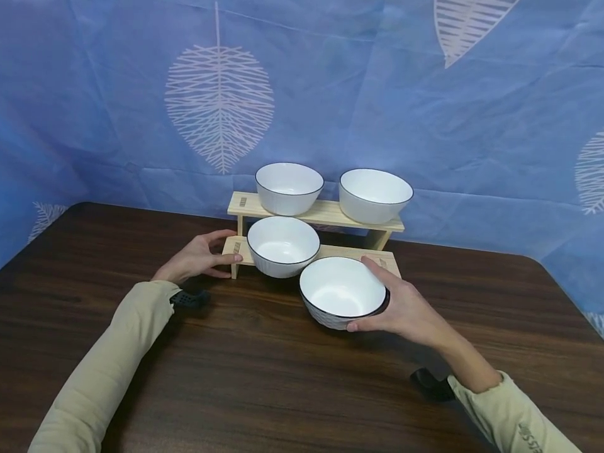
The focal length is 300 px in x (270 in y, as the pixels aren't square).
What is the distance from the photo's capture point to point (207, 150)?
49.5 centimetres

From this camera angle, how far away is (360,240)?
2.074 feet

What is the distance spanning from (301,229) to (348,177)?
0.404 ft

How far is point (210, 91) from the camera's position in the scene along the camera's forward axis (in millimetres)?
425

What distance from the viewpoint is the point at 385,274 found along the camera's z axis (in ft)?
1.379

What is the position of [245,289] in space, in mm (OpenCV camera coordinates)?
(-96, 120, 505)

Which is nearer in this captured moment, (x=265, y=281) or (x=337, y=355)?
(x=337, y=355)

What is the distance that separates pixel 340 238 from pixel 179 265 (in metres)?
0.350

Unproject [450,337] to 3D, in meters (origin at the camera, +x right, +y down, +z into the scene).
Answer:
(0.166, 0.139, 0.370)

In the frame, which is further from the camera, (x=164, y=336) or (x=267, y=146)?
(x=267, y=146)

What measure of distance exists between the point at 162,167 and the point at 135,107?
134mm

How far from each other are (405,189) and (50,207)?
658 millimetres

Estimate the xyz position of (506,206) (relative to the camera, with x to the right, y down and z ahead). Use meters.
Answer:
(0.354, -0.040, 0.590)

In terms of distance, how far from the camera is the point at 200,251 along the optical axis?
45.6cm

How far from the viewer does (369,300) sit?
451 mm

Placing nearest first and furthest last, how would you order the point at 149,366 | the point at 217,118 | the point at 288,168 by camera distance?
1. the point at 149,366
2. the point at 217,118
3. the point at 288,168

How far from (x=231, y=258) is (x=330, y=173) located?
0.244 meters

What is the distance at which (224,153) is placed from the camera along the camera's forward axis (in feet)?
1.672

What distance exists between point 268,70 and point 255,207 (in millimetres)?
231

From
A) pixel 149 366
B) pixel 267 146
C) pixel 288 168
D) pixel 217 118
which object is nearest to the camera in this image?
pixel 149 366

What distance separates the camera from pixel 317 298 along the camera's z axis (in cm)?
46.5

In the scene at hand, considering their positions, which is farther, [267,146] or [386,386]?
[267,146]

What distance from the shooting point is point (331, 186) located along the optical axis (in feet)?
1.885
